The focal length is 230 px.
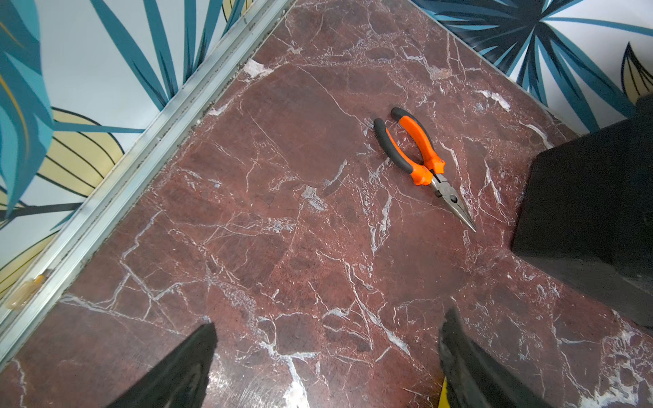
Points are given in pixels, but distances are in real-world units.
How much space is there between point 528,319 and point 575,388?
96 mm

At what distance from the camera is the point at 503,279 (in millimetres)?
279

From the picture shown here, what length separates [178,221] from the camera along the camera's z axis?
0.735 ft

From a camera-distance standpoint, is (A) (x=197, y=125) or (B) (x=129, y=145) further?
(B) (x=129, y=145)

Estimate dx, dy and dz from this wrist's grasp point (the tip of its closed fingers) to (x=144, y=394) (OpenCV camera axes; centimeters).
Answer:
(-4.8, -0.3, -3.5)

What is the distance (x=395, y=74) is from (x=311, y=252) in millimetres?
235

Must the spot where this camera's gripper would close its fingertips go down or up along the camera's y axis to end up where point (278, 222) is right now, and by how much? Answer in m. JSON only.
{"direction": "up", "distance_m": 0.031}

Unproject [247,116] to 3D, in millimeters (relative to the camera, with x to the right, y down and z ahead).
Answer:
(-87, -89, 252)

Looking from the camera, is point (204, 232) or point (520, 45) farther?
point (520, 45)

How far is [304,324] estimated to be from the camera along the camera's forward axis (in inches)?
9.09

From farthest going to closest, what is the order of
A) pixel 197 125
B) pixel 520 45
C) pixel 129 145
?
pixel 520 45
pixel 129 145
pixel 197 125

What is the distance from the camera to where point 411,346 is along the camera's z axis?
247 millimetres

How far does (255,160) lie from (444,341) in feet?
0.719

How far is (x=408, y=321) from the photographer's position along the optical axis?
0.250 meters

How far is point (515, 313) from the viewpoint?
275 millimetres

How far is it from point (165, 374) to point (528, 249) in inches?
13.39

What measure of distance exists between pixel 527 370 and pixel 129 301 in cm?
43.1

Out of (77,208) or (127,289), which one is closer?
(127,289)

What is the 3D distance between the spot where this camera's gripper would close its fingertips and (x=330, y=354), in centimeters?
16.5

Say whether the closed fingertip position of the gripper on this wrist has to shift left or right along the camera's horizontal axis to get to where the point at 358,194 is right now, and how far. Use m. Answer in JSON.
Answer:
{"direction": "right", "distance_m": 0.037}

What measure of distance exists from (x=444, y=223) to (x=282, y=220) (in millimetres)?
191

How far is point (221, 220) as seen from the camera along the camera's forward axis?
9.11 inches

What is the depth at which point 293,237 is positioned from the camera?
0.242 metres

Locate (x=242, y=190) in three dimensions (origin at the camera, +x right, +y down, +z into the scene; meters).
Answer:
(-0.088, -0.012, 0.240)

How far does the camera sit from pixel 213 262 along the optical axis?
0.224m

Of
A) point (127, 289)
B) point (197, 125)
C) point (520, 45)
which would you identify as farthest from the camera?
point (520, 45)

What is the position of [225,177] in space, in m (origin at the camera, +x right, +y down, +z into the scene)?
(-0.105, -0.025, 0.238)
